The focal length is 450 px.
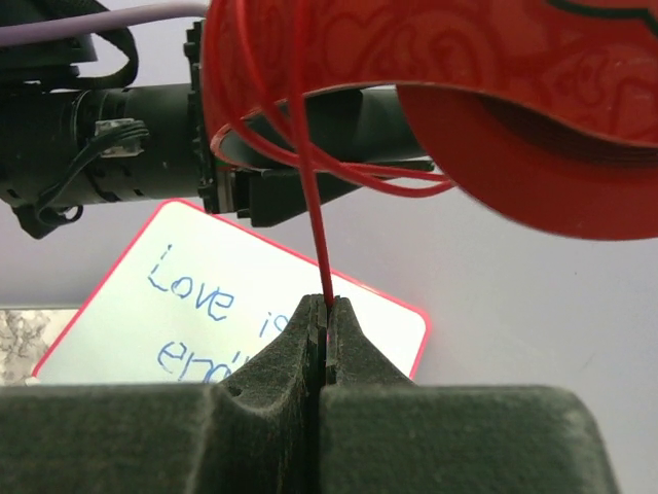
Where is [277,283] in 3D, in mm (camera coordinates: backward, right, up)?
(-615, -71, -50)

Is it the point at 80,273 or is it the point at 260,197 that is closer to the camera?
the point at 260,197

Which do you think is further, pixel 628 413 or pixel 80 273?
pixel 80 273

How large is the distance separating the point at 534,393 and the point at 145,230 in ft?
2.13

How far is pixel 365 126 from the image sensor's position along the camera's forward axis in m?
0.19

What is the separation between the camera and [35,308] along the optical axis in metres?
0.71

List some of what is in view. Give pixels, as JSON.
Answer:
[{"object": "thin red cable", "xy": [316, 238]}]

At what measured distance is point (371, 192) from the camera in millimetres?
703

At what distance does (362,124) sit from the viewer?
0.19 m

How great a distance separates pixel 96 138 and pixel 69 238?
1.967 ft

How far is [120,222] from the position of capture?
0.76m

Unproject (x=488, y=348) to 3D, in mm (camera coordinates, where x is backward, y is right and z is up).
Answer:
(-563, 205, -130)

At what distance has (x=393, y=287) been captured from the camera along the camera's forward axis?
26.24 inches

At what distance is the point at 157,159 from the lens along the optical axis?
0.684 ft

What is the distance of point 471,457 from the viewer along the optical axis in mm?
30

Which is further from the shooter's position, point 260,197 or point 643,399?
point 643,399

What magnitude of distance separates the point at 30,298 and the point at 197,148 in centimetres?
68.5

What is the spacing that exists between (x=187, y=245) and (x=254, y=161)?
1.540ft
